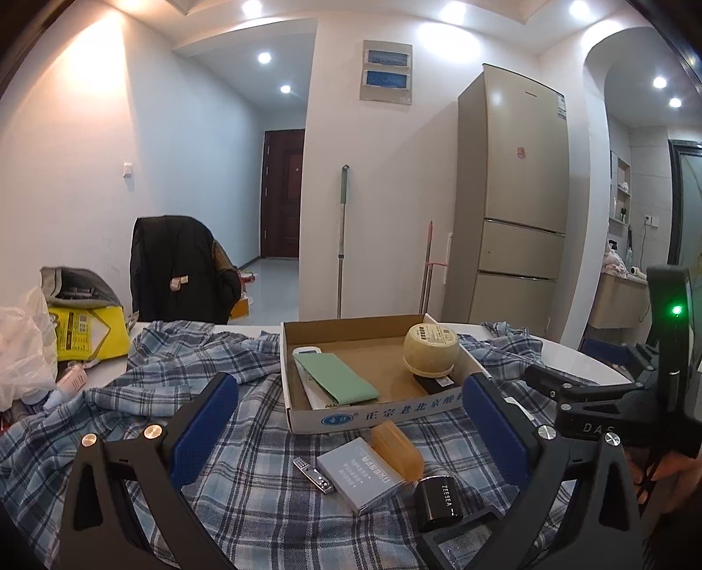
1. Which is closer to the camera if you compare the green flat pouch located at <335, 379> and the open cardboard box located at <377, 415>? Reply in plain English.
The nearer to the camera, of the green flat pouch located at <335, 379> and the open cardboard box located at <377, 415>, is the open cardboard box.
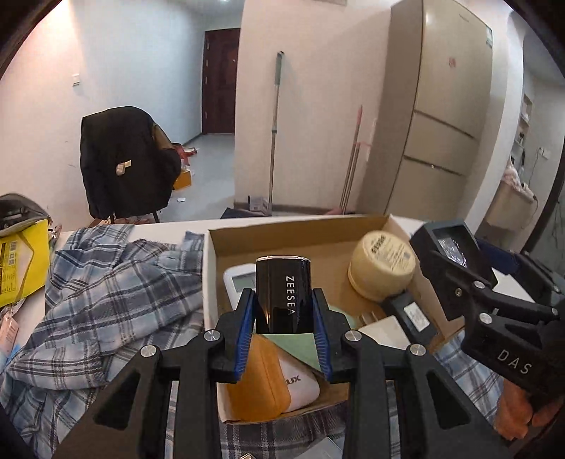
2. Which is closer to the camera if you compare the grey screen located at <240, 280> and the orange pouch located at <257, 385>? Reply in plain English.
The nearer to the camera, of the grey screen located at <240, 280> and the orange pouch located at <257, 385>, is the orange pouch.
